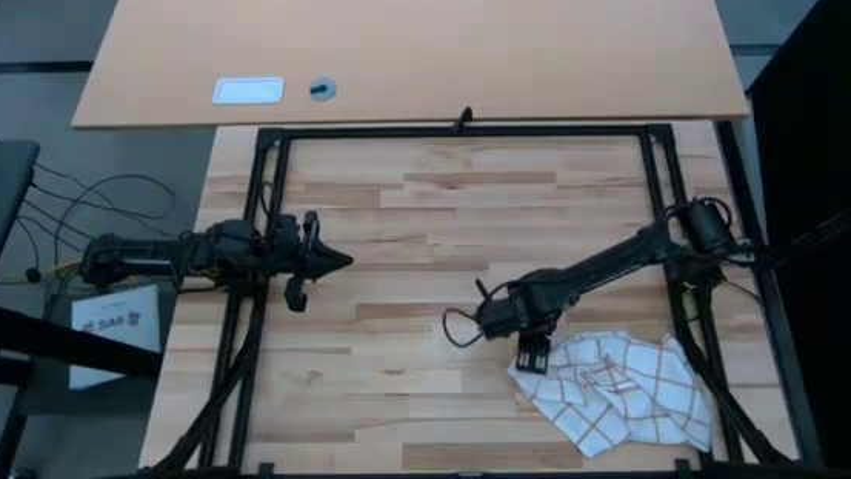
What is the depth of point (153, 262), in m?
0.862
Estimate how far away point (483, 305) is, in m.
0.807
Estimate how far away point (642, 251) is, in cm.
66.8
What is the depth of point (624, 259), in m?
0.680
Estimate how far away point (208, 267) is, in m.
0.823
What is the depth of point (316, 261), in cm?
85.8
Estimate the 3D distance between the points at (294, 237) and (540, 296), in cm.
41.4
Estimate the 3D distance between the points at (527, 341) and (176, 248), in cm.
64.1
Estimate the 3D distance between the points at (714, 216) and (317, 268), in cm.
65.0
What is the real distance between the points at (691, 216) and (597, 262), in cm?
14.5
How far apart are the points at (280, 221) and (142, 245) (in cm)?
25.6
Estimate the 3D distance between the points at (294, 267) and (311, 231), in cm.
8.4
